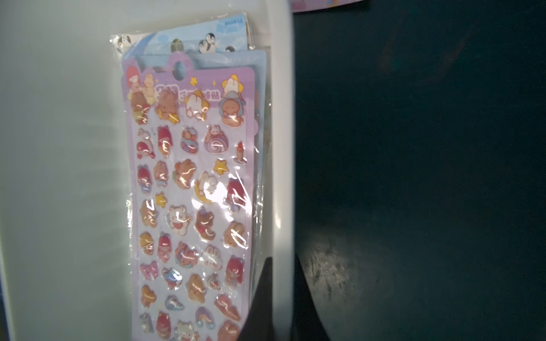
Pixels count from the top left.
the spot at pixel x=105, y=256 camera depth (inches) = 5.6
the spot at pixel x=105, y=256 distance from the spot at pixel x=241, y=271 (inches) = 4.1
further back: the spot at pixel x=233, y=45 or the spot at pixel x=390, y=193 = spot at pixel x=390, y=193
the spot at pixel x=241, y=271 camera depth (inches) = 4.9
